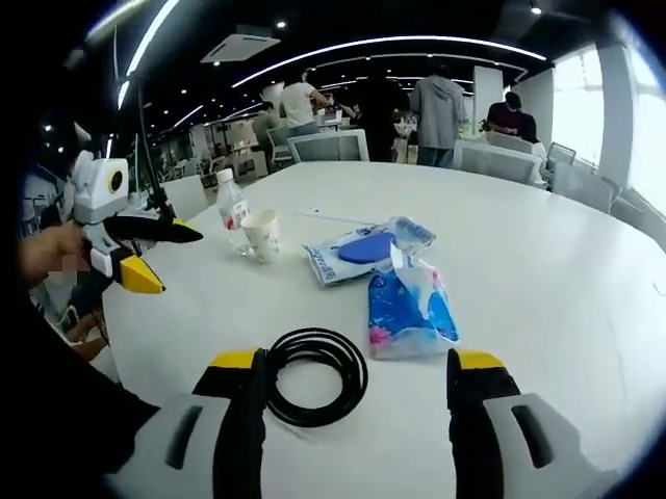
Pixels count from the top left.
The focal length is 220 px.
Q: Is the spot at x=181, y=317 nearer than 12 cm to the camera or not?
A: no
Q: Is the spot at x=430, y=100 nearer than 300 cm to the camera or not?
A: yes
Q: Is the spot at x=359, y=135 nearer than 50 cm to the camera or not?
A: no
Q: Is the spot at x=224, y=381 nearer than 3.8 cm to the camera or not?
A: no
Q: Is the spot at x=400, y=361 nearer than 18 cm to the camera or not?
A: no
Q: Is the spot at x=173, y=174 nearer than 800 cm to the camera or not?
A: yes
